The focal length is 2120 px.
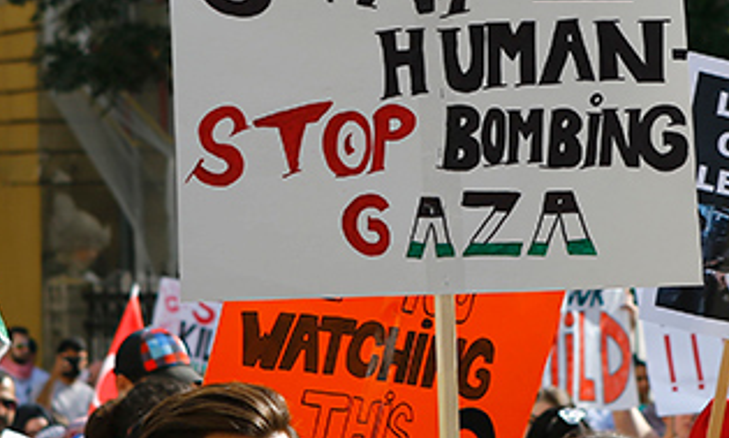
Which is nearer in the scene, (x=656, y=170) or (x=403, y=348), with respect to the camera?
(x=656, y=170)

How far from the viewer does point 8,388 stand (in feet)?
32.6

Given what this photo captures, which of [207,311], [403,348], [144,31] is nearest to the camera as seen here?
[403,348]

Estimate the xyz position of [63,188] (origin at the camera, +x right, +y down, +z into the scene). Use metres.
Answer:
(-3.29, -0.33, 23.05)

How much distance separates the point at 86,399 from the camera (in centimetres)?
1508

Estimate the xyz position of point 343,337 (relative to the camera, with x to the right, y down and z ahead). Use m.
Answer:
(-0.05, 0.29, 5.27)

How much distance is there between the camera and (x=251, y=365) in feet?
17.3

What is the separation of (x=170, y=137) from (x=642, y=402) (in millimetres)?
8496

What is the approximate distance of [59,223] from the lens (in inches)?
904

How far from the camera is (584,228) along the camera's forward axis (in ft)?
13.4

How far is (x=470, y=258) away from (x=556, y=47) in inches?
18.3

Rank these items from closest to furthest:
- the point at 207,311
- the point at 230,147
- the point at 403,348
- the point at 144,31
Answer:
the point at 230,147, the point at 403,348, the point at 207,311, the point at 144,31

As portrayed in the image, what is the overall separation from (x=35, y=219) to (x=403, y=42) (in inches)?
757

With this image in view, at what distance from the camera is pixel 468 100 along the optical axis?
4040 mm

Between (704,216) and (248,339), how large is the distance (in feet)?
3.81

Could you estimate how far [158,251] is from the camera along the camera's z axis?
74.0 feet

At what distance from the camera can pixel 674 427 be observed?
10.8m

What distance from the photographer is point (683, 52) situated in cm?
420

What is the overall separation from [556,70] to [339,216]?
0.53m

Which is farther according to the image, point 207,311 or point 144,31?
point 144,31

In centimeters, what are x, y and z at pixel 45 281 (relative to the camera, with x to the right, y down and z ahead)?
(-345, 67, 2274)

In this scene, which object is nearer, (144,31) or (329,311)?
(329,311)

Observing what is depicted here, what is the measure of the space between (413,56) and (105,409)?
3384mm
